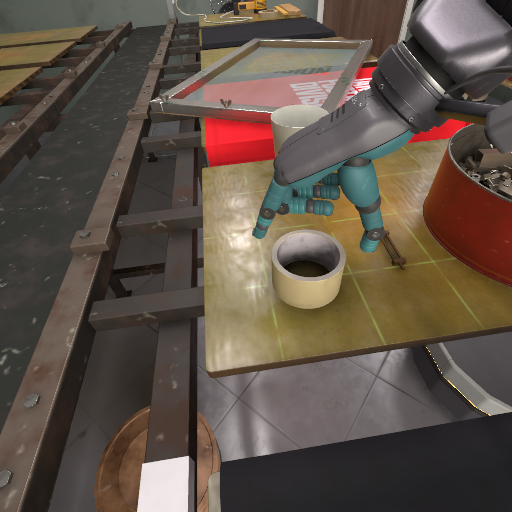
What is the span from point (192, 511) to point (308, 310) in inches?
8.46

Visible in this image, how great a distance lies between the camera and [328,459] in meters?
0.237

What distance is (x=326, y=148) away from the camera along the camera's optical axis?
0.230 metres

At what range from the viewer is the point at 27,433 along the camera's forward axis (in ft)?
0.892

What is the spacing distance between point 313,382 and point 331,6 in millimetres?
3185

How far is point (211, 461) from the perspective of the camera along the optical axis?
31.02 inches

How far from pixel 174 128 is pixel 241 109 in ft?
8.885

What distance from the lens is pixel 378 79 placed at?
208 millimetres

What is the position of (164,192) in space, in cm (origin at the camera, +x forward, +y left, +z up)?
(228.1, 68.5, 47.6)

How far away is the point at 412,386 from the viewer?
120.3 cm

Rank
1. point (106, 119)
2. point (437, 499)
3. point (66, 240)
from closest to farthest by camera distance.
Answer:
point (437, 499) < point (66, 240) < point (106, 119)

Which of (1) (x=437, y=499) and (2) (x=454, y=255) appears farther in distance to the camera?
(2) (x=454, y=255)

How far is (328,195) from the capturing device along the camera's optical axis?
298 mm

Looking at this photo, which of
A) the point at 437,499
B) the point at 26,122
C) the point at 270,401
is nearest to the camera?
the point at 437,499

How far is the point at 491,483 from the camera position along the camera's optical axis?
224 millimetres

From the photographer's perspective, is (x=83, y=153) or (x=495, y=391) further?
(x=495, y=391)

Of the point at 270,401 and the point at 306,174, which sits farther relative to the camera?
the point at 270,401

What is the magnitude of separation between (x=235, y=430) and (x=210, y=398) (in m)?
0.157

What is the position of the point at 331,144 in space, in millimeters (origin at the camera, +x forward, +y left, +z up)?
(228, -57, 84)

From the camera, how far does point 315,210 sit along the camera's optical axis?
295mm

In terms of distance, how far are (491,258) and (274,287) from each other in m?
0.248

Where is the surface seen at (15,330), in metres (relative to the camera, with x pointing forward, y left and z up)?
(0.398, 0.315, -0.097)

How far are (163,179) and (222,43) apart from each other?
128.6cm
